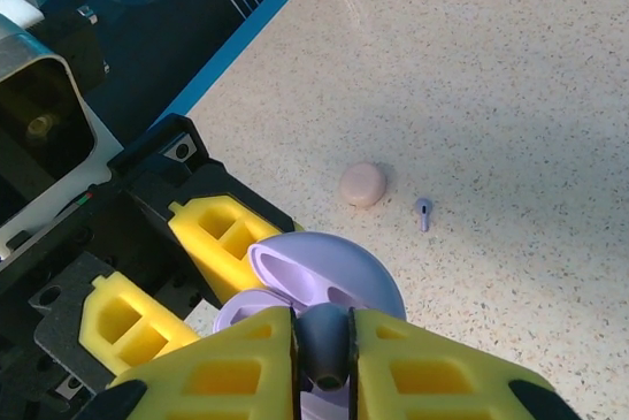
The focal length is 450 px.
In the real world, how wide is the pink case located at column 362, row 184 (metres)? 0.049
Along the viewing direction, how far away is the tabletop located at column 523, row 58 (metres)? 0.479
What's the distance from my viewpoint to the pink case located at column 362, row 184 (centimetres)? 45.8
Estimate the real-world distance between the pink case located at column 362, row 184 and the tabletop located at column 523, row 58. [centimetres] 22.1
